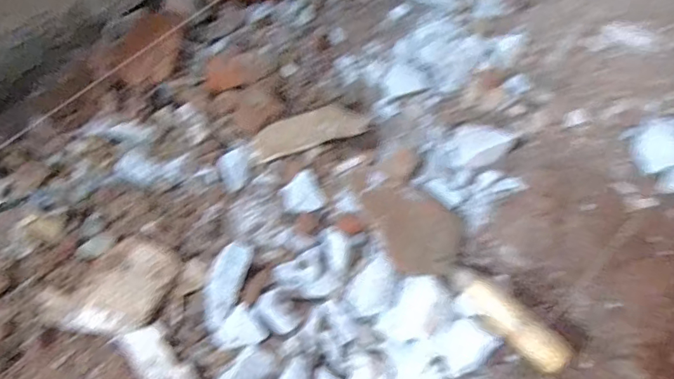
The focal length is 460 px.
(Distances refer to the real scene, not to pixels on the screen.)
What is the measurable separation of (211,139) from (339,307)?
0.28m

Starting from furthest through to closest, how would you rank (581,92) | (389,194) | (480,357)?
(581,92)
(389,194)
(480,357)

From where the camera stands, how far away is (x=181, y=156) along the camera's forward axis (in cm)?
62.1

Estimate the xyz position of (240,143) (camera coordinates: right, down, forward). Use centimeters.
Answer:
(-12.8, -6.1, 60.9)

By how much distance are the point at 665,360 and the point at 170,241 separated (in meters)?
0.60

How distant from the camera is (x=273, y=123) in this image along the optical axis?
59.5 cm

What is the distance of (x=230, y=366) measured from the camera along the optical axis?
1.701 ft

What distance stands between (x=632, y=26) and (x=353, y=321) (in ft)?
1.93

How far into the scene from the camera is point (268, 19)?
0.74m

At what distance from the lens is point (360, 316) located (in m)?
0.55

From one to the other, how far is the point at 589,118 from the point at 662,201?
0.14 m

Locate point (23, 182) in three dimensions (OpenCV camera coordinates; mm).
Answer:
(-424, -9, 621)

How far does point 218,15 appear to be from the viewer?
0.74 meters

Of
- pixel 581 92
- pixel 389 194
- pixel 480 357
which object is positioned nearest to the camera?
pixel 480 357

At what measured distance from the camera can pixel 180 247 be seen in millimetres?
574

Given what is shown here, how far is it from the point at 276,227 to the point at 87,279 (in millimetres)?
231

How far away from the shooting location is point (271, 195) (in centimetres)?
60.5

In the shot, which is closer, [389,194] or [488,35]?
[389,194]

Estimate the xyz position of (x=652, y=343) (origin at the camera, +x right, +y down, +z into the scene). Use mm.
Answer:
(364, 177, 529)

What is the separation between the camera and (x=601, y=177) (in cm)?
60.9

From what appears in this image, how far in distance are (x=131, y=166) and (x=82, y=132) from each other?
0.12m

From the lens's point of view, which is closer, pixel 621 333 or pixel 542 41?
pixel 621 333

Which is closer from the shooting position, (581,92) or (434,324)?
(434,324)
